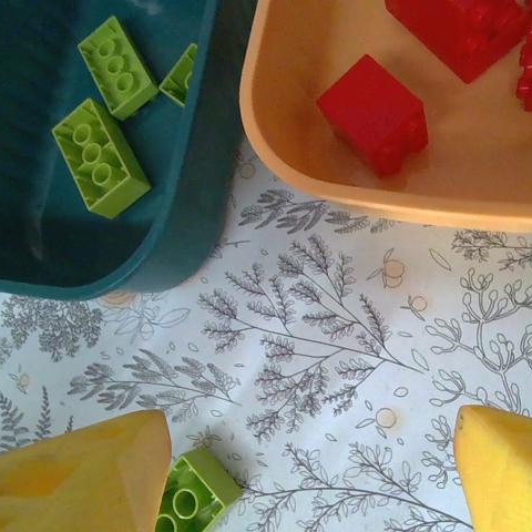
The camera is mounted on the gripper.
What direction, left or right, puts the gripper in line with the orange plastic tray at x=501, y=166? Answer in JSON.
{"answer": "right"}
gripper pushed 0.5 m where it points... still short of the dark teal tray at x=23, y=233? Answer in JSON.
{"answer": false}
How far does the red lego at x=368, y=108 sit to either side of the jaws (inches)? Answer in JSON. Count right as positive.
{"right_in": 1.1}
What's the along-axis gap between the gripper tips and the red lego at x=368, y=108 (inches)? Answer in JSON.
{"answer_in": 5.2}
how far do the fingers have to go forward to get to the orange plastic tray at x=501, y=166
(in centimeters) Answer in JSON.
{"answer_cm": 13.0}
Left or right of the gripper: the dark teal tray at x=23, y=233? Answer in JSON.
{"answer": "left"}
